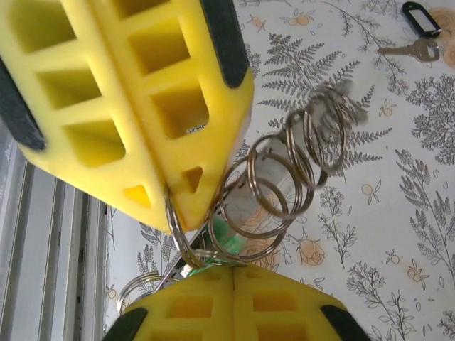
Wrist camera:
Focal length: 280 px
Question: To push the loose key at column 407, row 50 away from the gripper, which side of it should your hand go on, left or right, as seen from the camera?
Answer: Left

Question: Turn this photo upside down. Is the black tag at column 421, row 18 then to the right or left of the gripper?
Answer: Left

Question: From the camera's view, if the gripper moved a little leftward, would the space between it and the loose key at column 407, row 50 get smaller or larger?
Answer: Larger

